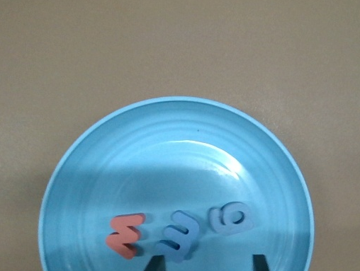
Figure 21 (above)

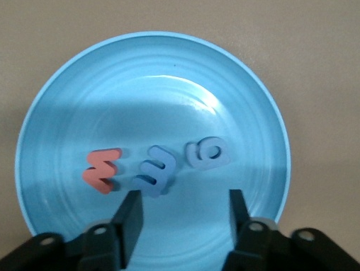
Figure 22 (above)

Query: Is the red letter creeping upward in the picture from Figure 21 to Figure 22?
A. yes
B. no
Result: A
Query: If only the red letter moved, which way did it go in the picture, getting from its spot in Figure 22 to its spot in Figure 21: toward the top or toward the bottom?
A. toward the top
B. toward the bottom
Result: B
